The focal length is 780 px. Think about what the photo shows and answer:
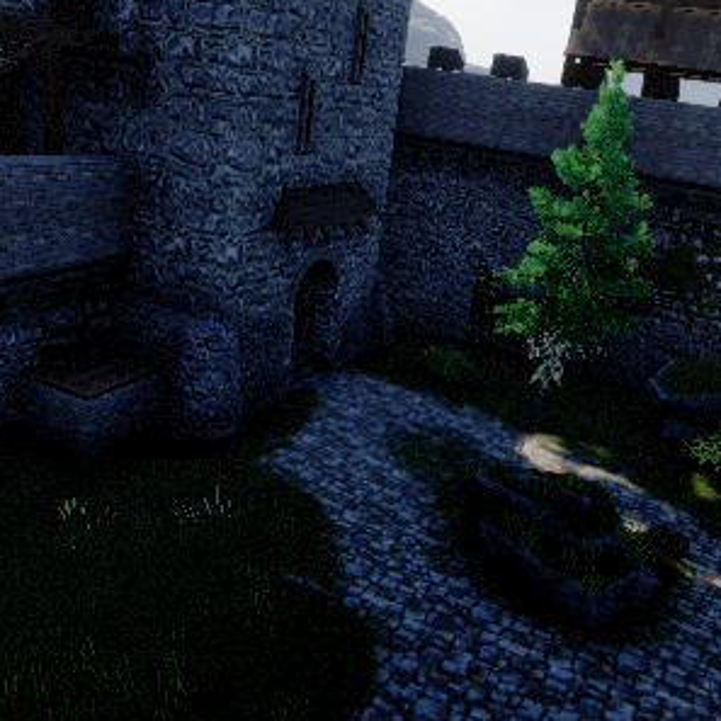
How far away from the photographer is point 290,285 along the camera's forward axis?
24.0 metres

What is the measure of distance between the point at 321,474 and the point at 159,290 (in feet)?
23.2

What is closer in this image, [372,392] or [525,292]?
[372,392]

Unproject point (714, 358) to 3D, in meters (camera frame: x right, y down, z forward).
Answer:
(13.48, -0.05, 28.96)

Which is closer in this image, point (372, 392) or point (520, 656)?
point (520, 656)

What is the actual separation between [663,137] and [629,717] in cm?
2149

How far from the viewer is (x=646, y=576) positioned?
15682 mm

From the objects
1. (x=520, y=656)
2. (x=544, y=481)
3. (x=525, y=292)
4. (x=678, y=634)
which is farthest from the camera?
(x=525, y=292)

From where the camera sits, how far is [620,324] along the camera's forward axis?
22317 mm

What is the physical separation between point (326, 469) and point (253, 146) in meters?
8.57

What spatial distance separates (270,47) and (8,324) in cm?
946

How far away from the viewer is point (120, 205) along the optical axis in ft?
69.2

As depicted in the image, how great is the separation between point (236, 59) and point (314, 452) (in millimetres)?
10048

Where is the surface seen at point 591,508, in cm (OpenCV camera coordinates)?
(508, 326, 1673)

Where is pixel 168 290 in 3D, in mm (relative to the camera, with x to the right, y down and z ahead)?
(-5262, -1912, 21792)

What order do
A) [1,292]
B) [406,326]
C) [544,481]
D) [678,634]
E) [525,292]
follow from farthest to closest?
[406,326]
[525,292]
[1,292]
[544,481]
[678,634]

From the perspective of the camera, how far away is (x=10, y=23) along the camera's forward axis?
19.4m

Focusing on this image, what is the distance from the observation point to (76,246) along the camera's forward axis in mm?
20071

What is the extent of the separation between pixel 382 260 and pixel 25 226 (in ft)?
59.3

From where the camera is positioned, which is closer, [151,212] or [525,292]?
[151,212]

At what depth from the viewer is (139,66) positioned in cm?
1992

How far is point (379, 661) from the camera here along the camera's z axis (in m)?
13.4

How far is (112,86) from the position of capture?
822 inches
